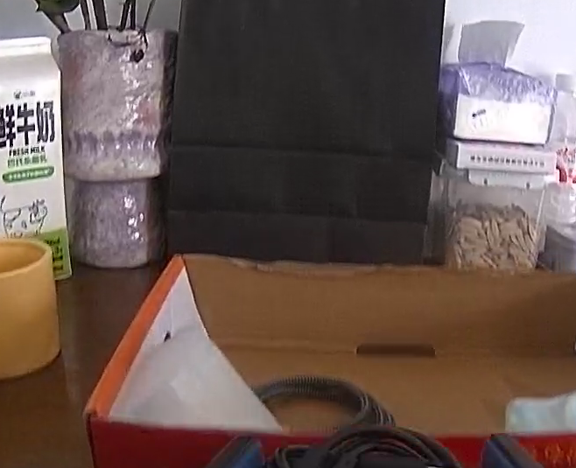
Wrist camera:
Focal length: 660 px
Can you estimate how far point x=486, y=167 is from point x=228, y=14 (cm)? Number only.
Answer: 28.1
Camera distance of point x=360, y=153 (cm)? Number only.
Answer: 61.5
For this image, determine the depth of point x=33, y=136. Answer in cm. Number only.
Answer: 57.6
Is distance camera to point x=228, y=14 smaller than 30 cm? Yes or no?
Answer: no
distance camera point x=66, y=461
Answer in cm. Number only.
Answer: 33.8
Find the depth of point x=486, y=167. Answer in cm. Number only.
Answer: 57.3
